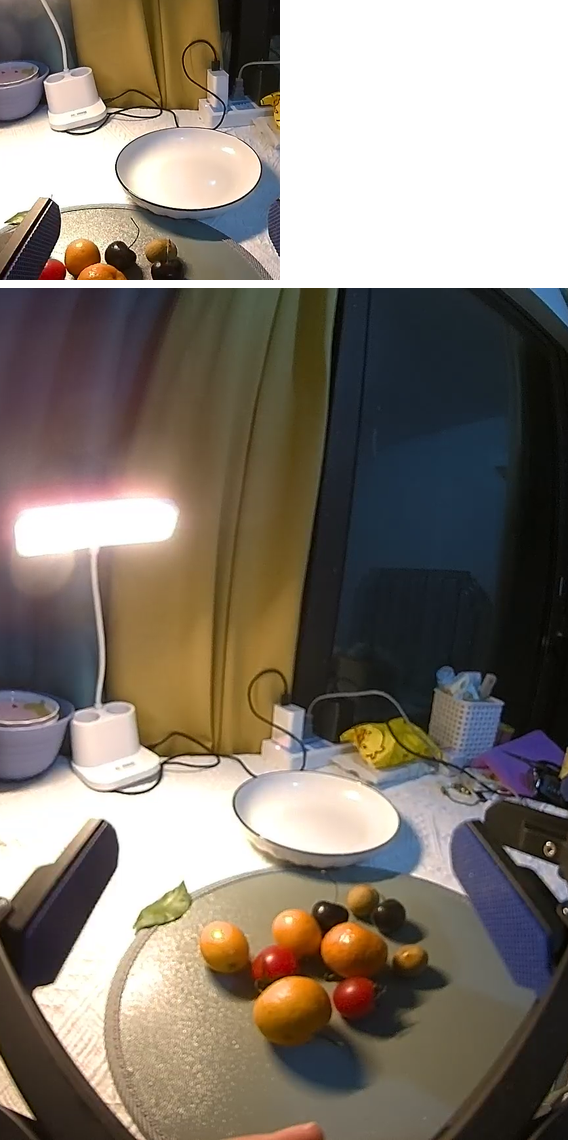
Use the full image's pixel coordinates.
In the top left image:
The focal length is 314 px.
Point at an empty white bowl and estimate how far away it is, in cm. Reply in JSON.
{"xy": [188, 168], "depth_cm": 40.6}
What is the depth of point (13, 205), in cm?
33.6
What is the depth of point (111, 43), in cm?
53.7
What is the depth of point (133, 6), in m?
0.48
